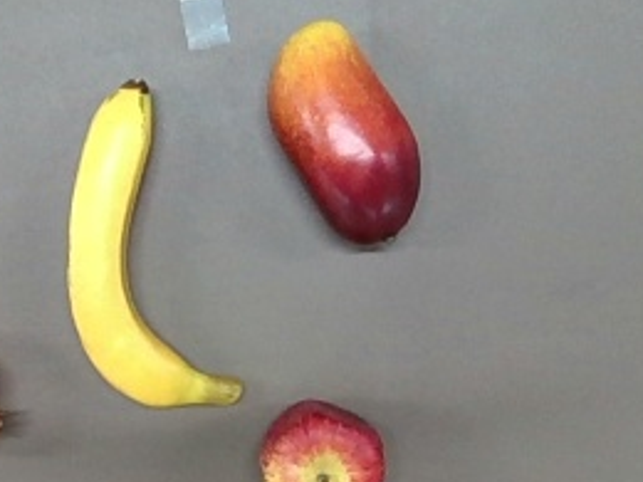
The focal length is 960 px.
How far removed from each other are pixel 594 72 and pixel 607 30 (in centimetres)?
2.3

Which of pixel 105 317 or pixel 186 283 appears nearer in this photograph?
pixel 105 317

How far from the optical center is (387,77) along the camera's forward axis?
1.838ft

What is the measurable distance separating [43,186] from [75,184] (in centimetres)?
1.9

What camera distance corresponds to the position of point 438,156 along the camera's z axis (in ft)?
1.853

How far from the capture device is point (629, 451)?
581mm

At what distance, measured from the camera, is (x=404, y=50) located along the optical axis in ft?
1.837

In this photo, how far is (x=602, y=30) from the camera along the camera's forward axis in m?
0.567

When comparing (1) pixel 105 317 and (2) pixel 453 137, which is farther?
(2) pixel 453 137

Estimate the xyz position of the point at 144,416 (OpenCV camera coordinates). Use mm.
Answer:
(-106, 105, 560)

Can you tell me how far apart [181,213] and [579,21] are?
24.6cm

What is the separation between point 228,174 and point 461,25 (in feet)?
0.501

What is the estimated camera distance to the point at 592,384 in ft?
1.895

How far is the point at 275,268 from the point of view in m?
0.561

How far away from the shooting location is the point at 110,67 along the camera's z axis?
1.799ft

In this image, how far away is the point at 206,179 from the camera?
55.6 centimetres

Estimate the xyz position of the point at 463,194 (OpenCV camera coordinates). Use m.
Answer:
(0.079, -0.025, 0.567)

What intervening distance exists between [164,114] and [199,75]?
0.097 feet

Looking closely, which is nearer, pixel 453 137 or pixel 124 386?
pixel 124 386

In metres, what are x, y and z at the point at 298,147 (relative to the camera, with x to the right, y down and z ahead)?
(-0.014, -0.048, 0.514)

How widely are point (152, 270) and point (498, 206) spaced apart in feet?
0.663
